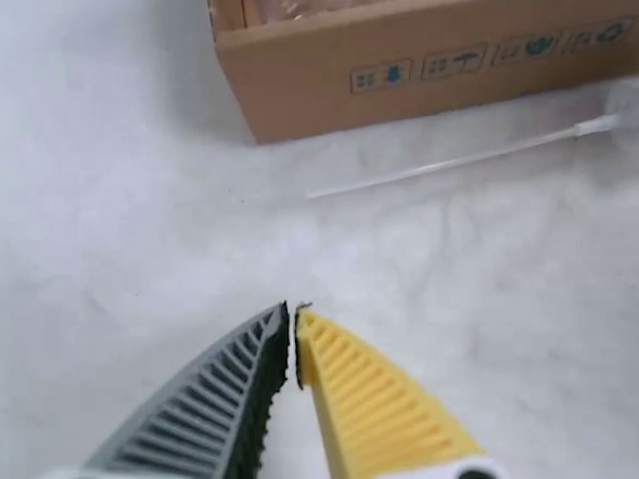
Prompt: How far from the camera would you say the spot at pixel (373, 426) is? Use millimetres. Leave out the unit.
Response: 92

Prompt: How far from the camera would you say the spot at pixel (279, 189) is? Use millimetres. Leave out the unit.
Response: 241

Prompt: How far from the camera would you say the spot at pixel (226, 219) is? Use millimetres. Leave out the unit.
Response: 238

